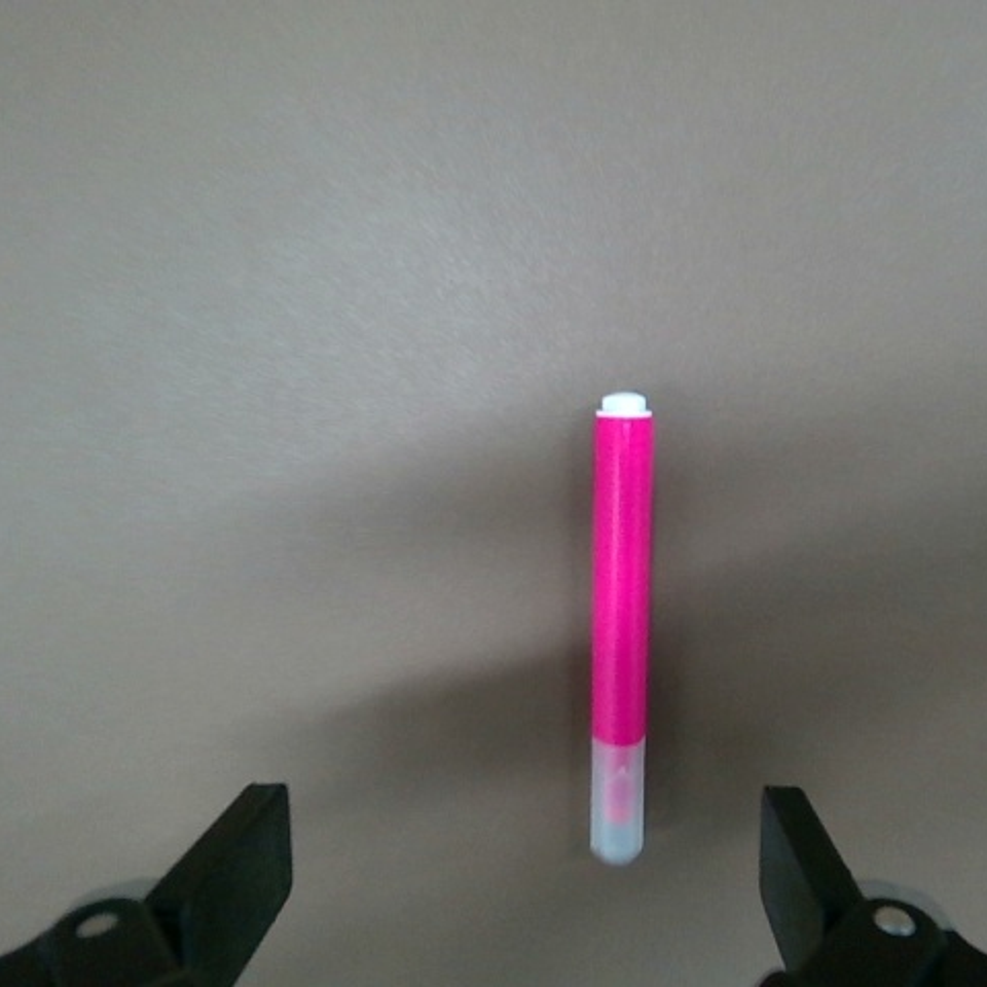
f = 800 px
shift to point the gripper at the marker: 2.2 centimetres to the right, 3.2 centimetres up
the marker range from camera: 21.5 centimetres
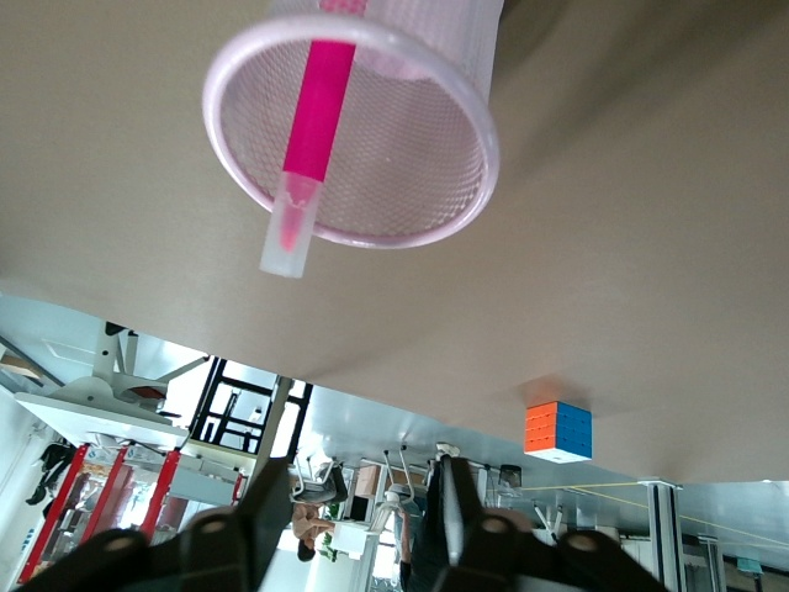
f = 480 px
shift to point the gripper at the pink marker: 1.5 centimetres to the left, 12.0 centimetres up
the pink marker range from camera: 14.2 centimetres
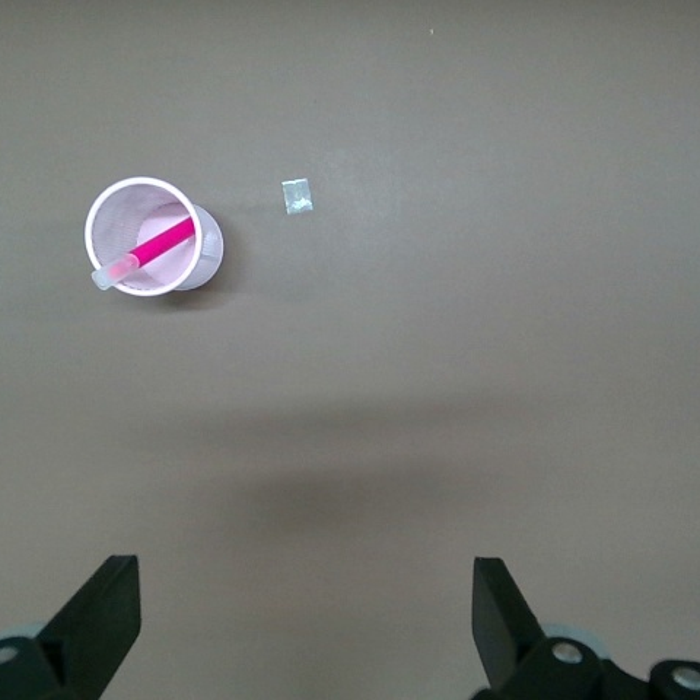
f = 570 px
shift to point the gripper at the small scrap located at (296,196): 3.4 centimetres to the left, 17.8 centimetres up
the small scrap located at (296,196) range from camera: 51.9 centimetres
